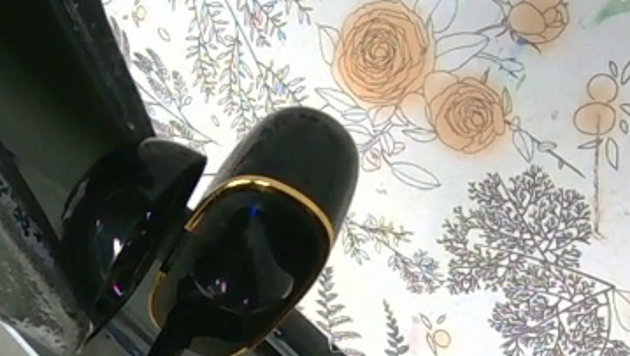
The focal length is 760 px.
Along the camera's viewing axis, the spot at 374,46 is 31.2 cm out.
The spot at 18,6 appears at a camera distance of 11.9 cm.
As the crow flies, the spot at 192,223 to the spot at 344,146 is 2.9 cm.
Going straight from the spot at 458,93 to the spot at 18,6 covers 20.6 cm.
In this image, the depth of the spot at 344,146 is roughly 13.2 cm.
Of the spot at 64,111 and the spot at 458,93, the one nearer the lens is the spot at 64,111.
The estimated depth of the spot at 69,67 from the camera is 12.2 cm.
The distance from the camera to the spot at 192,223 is 12.3 cm.
